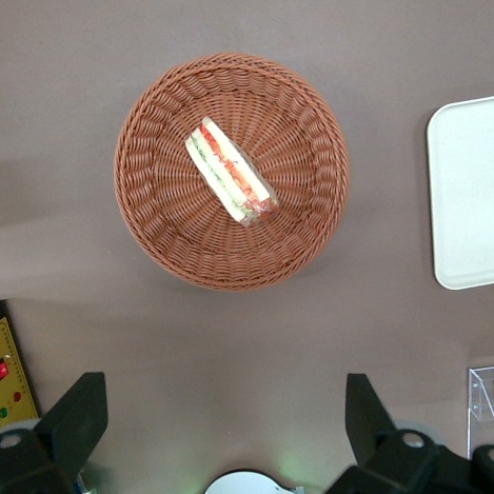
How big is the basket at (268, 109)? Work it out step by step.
Real span ≈ 29.0 cm
Edge pixels: (231, 54), (231, 290)
Apparent span = 290 - 54 = 236 px
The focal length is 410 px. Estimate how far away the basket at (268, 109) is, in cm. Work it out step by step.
Depth = focal length · real span / apparent span = 410 · 29.0 / 236 = 50.4 cm
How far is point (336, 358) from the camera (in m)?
0.645
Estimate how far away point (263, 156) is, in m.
0.533
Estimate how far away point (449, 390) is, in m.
0.664
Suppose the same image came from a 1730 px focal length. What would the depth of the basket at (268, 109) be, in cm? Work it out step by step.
Depth = focal length · real span / apparent span = 1730 · 29.0 / 236 = 212.6 cm
